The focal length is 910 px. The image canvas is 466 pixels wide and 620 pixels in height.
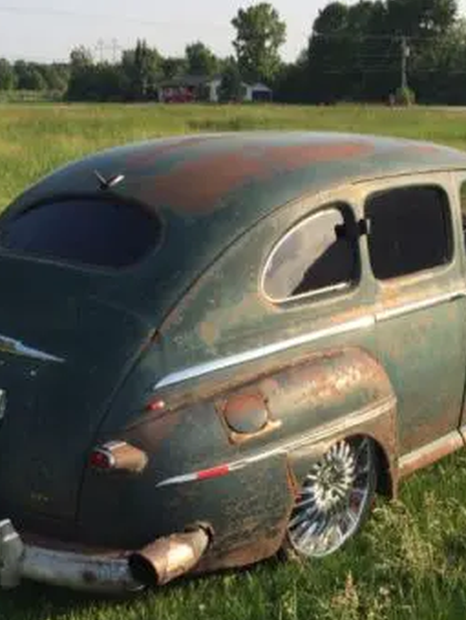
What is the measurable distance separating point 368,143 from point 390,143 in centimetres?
20

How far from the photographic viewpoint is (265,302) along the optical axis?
373 cm

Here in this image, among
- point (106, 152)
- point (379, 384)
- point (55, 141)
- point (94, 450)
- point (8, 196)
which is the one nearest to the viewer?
point (94, 450)

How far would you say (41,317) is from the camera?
369 cm

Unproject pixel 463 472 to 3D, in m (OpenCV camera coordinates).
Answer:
(1.21, 0.85, 4.68)

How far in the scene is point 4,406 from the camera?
3.54 meters

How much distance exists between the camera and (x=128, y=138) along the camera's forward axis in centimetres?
2173

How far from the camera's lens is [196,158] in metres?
4.25

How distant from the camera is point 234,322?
3606 mm

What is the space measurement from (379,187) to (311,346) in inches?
36.2

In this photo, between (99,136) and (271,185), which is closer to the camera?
(271,185)

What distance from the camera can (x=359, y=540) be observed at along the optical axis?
4.04 metres

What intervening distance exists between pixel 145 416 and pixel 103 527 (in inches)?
17.3

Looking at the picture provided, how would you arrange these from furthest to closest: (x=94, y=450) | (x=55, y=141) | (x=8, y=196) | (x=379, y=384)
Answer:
(x=55, y=141) > (x=8, y=196) > (x=379, y=384) > (x=94, y=450)

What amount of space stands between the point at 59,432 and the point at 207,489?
584 millimetres

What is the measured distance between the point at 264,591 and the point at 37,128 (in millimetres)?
27996

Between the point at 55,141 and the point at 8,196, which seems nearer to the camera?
the point at 8,196

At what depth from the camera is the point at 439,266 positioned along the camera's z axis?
452cm

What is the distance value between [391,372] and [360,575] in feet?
3.11

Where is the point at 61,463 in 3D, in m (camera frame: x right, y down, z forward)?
(-0.63, 0.56, 3.35)

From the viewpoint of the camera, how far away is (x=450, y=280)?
452 centimetres

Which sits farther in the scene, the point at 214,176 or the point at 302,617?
the point at 214,176

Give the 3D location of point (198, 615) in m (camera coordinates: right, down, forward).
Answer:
(-0.14, 1.19, 3.47)
